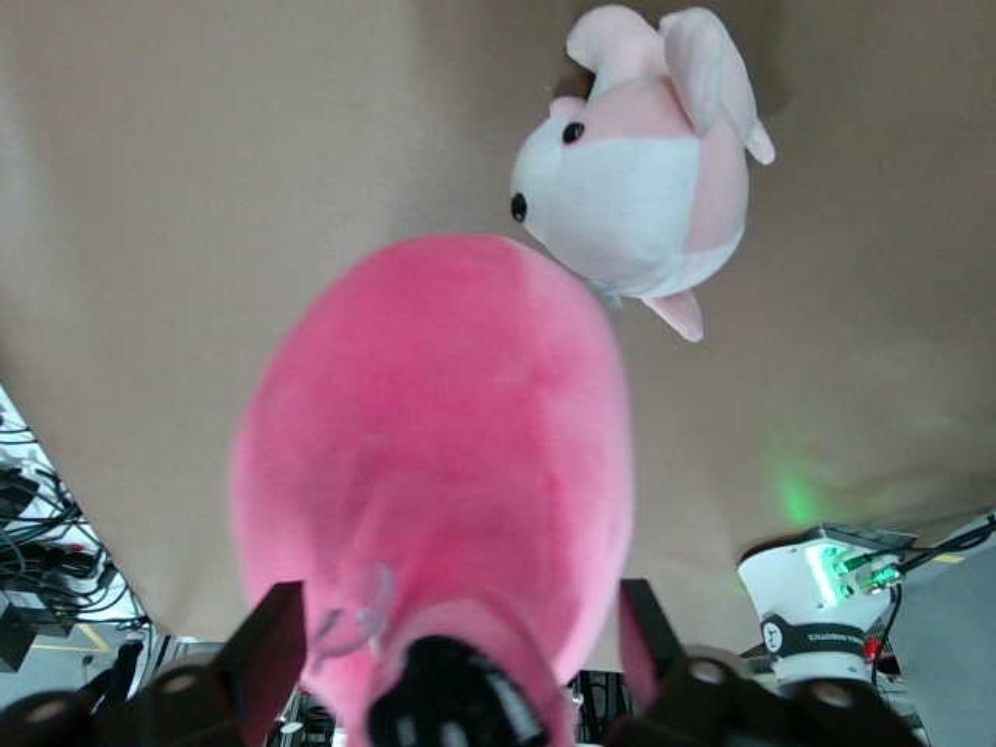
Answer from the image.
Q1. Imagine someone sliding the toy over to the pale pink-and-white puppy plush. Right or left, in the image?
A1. right

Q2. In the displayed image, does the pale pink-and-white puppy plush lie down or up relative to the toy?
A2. up

